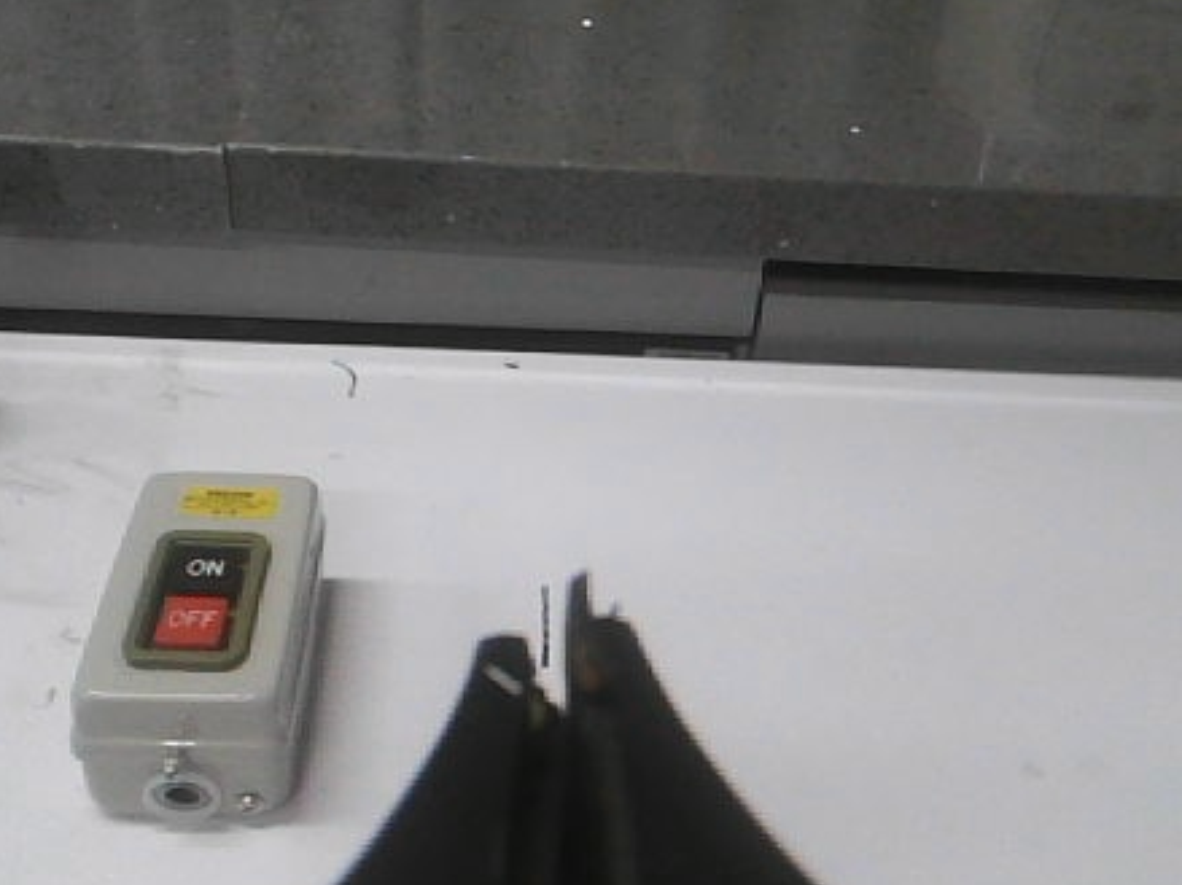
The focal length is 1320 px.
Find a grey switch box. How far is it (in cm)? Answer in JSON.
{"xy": [200, 649], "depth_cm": 35.8}
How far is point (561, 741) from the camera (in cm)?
9.1
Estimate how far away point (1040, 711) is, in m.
0.428
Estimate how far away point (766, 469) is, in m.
0.524
